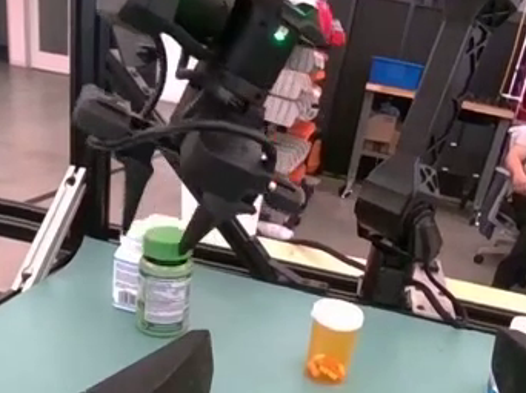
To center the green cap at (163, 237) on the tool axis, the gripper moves 135 millimeters to the left and 77 millimeters down.
